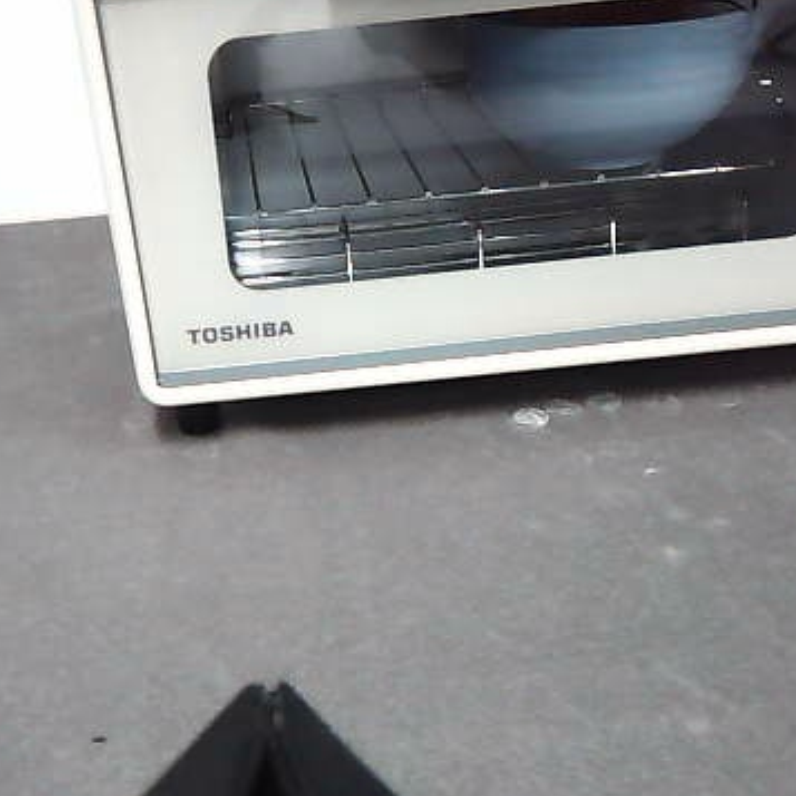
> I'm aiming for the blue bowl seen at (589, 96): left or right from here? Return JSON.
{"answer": "right"}
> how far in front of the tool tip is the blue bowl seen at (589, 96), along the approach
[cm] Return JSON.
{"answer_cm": 27.8}
